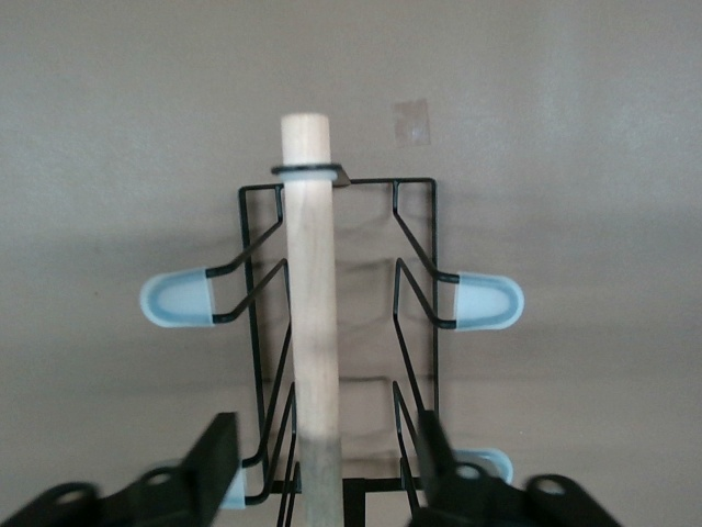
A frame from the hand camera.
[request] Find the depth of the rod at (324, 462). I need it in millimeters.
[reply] ~133 millimeters
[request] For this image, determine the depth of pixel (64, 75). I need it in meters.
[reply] ~0.279 meters
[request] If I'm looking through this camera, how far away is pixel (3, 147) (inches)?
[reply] ~11.3 inches
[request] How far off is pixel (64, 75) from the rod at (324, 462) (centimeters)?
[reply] ~30.0 centimeters
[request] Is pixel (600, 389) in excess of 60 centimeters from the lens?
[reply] Nope
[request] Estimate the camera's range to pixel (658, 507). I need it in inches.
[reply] ~12.8 inches
